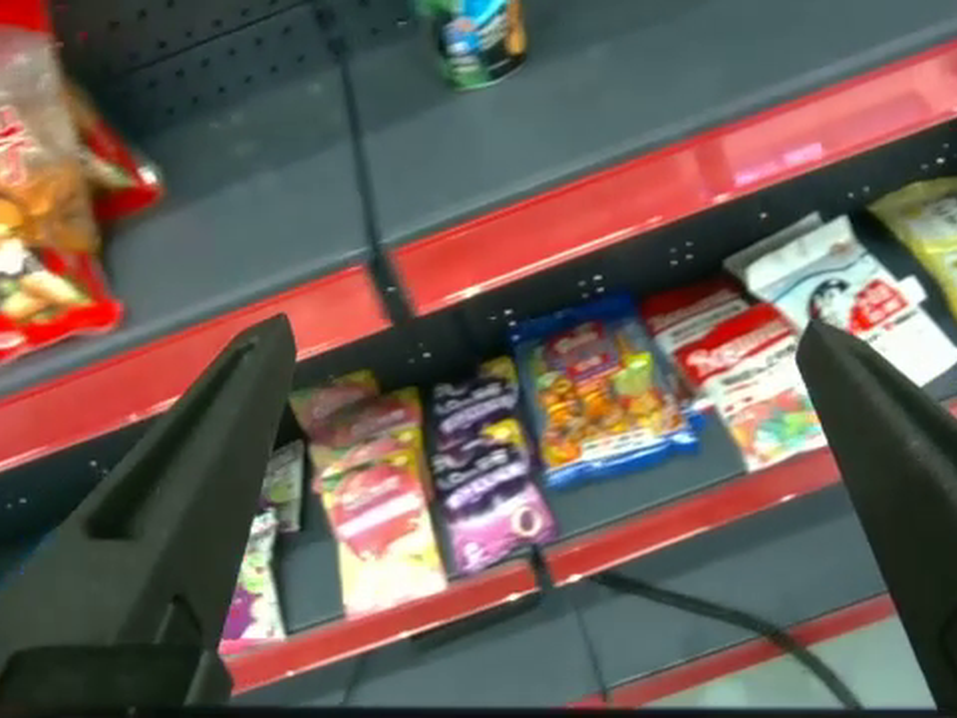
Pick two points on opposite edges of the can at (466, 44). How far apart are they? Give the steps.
Real size ≈ 6.3 cm
Opposite edges: (435, 44), (525, 44)
Size in pixels = 525 - 435 = 90 px
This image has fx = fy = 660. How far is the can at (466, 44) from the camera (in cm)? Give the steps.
Distance from the camera = focal length · real size / size in pixels = 660 · 6.3 / 90 = 46.2 cm
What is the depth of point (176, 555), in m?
0.077
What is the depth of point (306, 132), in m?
0.502
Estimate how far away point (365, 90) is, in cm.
52.1
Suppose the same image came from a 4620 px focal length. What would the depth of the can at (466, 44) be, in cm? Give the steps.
Distance from the camera = focal length · real size / size in pixels = 4620 · 6.3 / 90 = 323.4 cm
